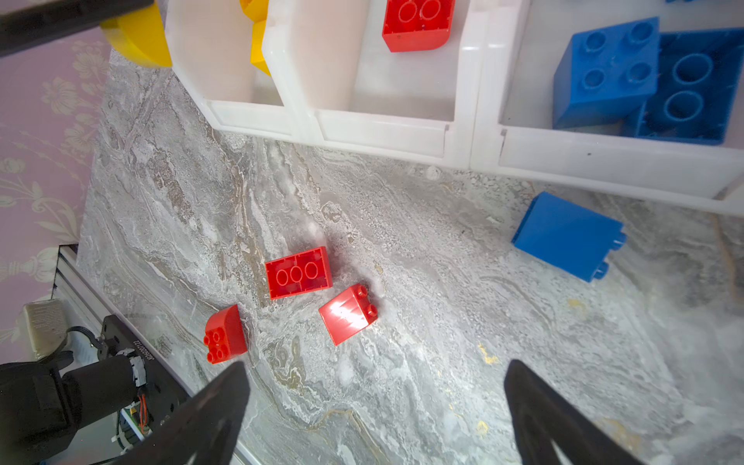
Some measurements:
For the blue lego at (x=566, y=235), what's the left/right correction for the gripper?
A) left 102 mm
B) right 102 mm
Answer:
B
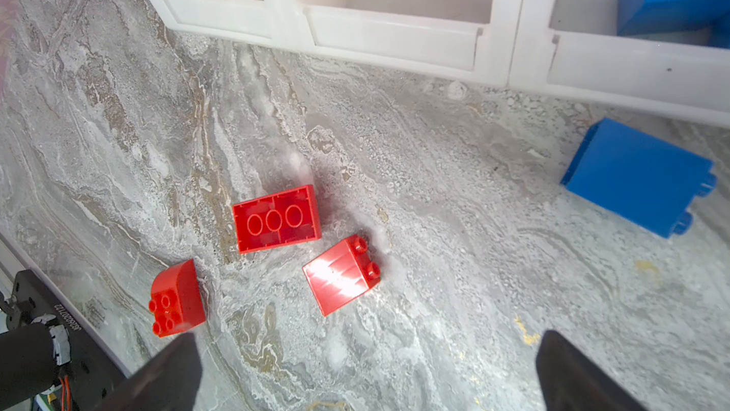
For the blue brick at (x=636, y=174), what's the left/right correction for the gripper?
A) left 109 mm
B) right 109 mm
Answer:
B
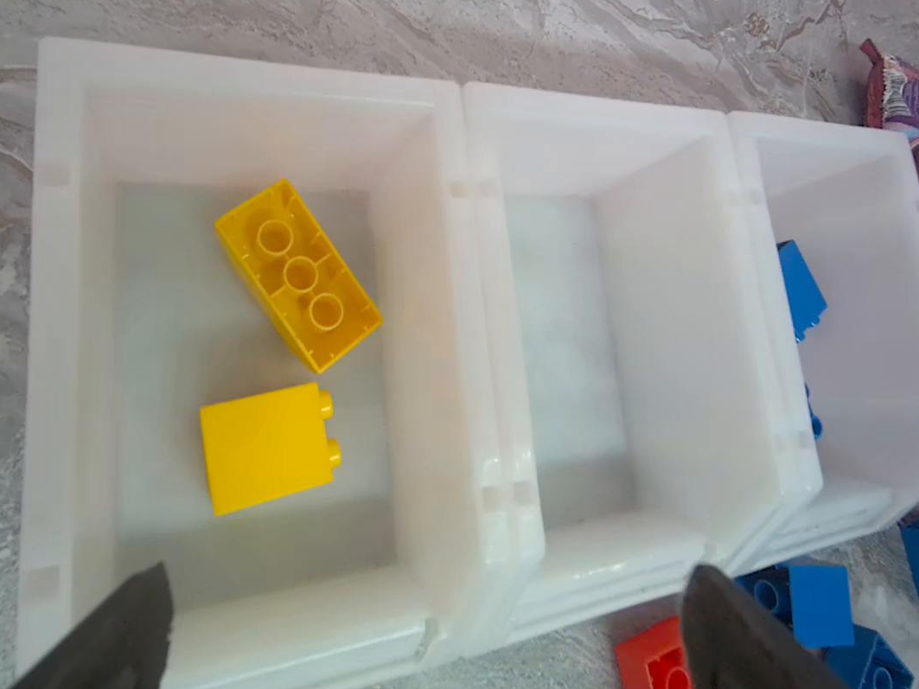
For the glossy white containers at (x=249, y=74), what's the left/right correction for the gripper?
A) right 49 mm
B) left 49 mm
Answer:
B
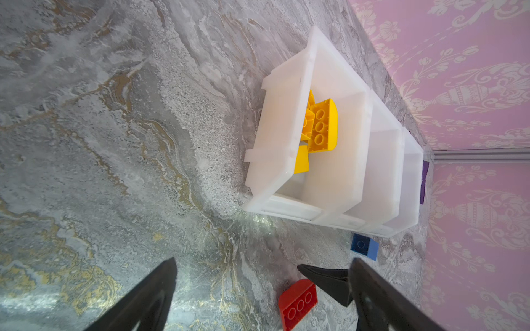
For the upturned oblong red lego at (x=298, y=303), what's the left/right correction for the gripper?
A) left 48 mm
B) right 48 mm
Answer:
B
